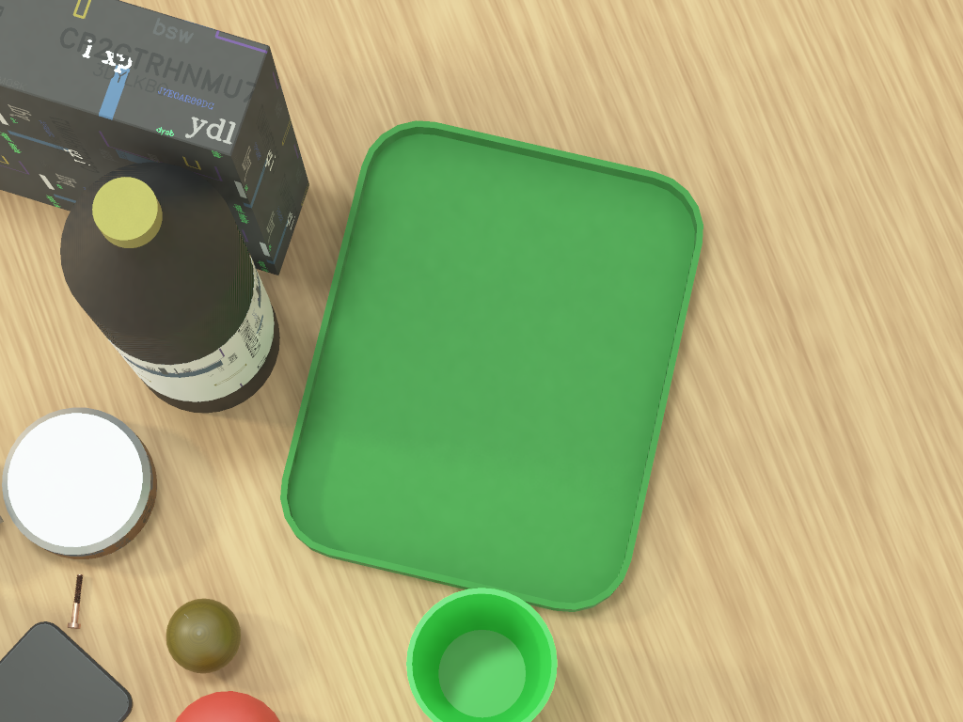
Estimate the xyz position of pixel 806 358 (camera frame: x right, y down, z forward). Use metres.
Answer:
(0.192, -0.001, 1.365)

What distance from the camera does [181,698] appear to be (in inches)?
52.33

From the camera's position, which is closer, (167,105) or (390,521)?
(167,105)

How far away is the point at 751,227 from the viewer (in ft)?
4.53

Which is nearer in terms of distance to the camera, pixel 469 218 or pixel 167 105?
pixel 167 105

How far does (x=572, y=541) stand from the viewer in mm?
1342

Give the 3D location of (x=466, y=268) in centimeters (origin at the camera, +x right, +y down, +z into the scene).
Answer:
(-0.9, -5.5, 137.3)

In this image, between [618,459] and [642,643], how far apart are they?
0.354ft

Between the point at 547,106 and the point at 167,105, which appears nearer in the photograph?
the point at 167,105

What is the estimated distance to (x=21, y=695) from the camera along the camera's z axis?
1.32 meters

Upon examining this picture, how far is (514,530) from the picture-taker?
52.90 inches

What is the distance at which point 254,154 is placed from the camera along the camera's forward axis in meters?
1.18

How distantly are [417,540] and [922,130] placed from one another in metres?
0.39

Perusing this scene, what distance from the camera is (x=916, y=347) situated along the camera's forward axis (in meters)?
1.37

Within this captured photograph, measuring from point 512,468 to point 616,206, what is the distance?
6.69 inches

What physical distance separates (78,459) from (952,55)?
574 mm

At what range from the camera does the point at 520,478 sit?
1.35 m
